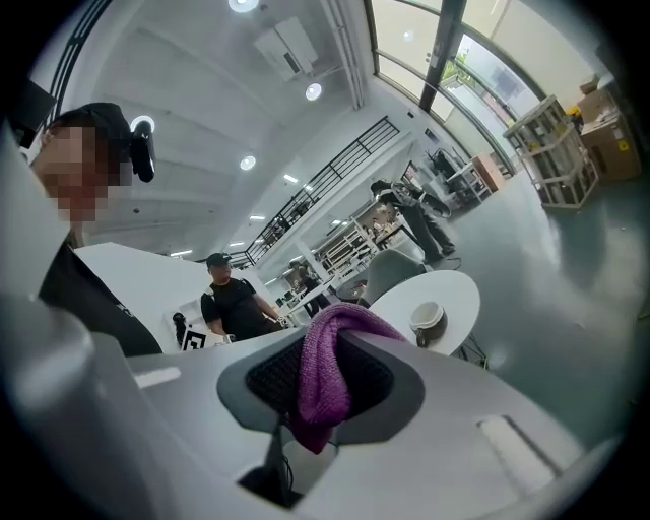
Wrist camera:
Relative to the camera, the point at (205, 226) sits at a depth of 18.1 feet.
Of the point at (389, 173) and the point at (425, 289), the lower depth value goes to the point at (425, 289).
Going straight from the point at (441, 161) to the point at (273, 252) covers 21.1 feet.
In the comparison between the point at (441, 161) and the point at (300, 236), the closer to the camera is the point at (441, 161).
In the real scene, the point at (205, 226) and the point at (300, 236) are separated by 13.7 feet, point to point.
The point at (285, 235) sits 18.8 feet from the camera.
